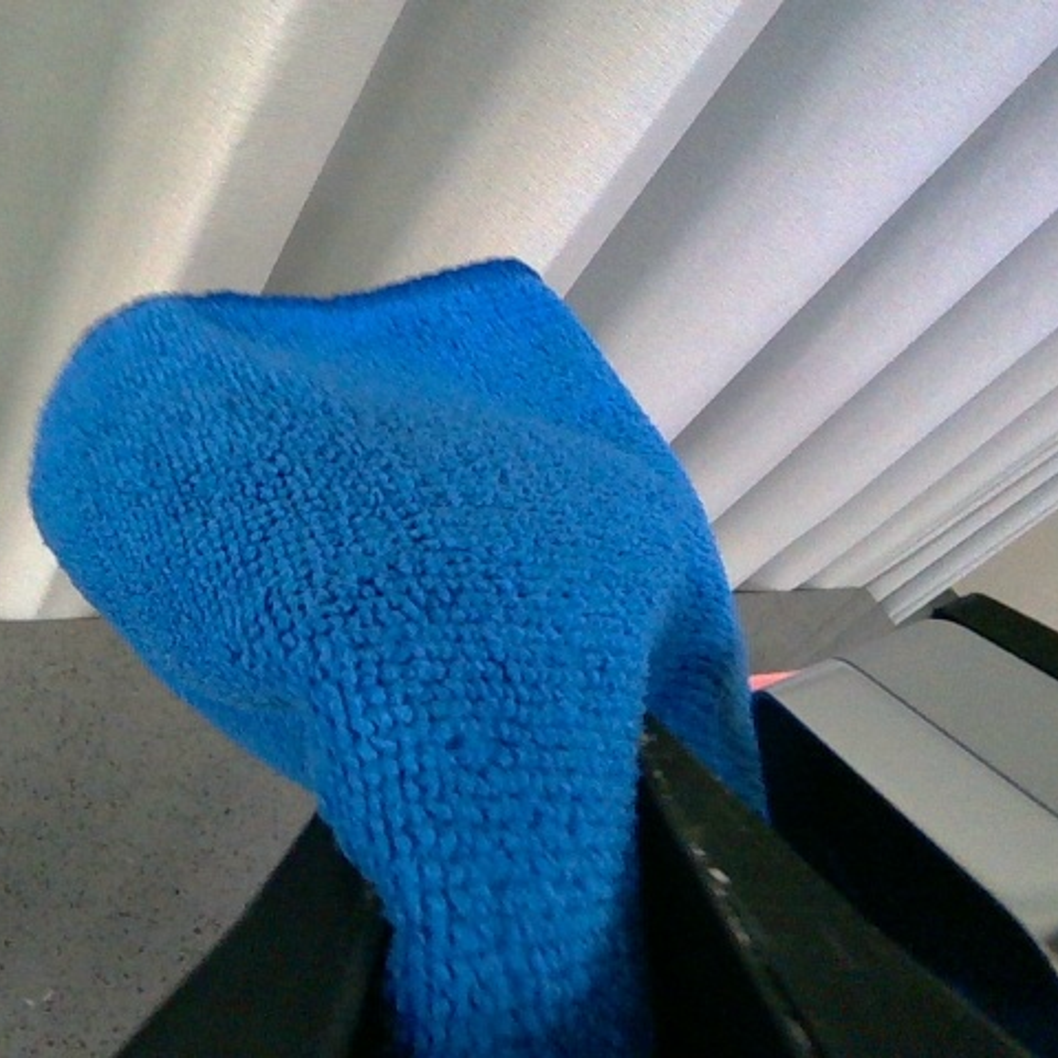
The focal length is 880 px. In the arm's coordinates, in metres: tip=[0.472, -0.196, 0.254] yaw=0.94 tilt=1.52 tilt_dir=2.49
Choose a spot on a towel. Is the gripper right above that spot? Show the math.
Towel: pixel (386, 523)
Going straight down, the gripper lands at: (499, 727)
Gap right in the picture ≈ -0.024 m
Gap up in the picture ≈ -0.004 m
Picture right, in the arm's axes = (cos(yaw), sin(yaw)) = (cos(0.94), sin(0.94)) = (0.590, 0.808)
Picture up, in the arm's axes = (-sin(yaw), cos(yaw)) = (-0.808, 0.590)
Move = gap right · picture right + gap up · picture up = -0.024 · (0.590, 0.808) + (-0.004) · (-0.808, 0.590) = (-0.011, -0.022) m
Target = tip + move = (0.472, -0.196) + (-0.011, -0.022) = (0.461, -0.218) m
Length of the move = √((-0.011)² + (-0.022)²) = 0.025 m
Lined up (within 0.02 m)? 0.025 ≥ 0.02, so no
